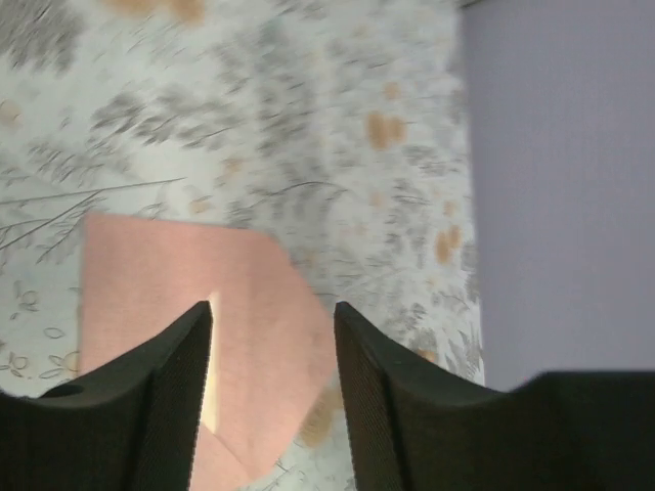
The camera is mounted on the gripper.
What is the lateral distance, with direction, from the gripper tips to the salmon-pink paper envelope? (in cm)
Roughly 6.3 cm left.

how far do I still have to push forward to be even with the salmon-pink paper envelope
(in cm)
Around 6.9 cm to go.

